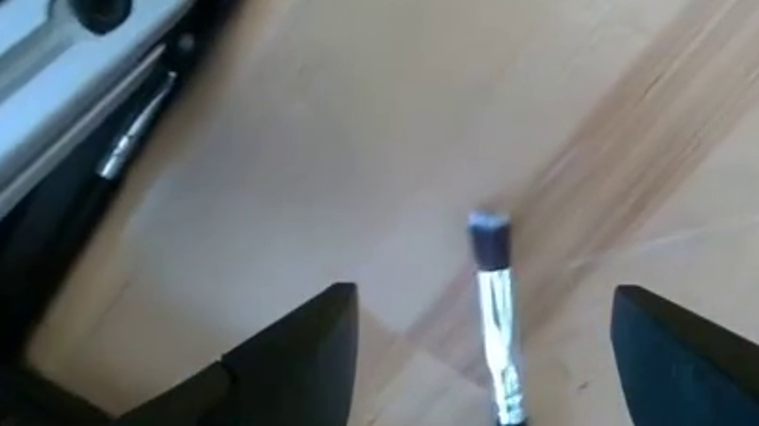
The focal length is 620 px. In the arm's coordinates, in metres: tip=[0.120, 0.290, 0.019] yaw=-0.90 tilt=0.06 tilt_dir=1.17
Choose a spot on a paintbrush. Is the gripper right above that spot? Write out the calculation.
Paintbrush: pixel (494, 315)
Spot straight below the gripper: (486, 253)
Offset right in the picture ≈ 0.002 m
Offset up in the picture ≈ -0.017 m
Picture right, in the arm's axes = (cos(yaw), sin(yaw)) = (cos(-0.90), sin(-0.90)) = (0.622, -0.783)
Picture up, in the arm's axes = (-sin(yaw), cos(yaw)) = (0.783, 0.622)
Move = offset right · picture right + offset up · picture up = 0.002 · (0.622, -0.783) + (-0.017) · (0.783, 0.622) = (-0.012, -0.012) m
Goal = tip + move = (0.120, 0.290) + (-0.012, -0.012) = (0.108, 0.278) m
Distance to move = √((-0.012)² + (-0.012)²) = 0.017 m
Lined up (within 0.02 m)? 0.017 < 0.02, so yes
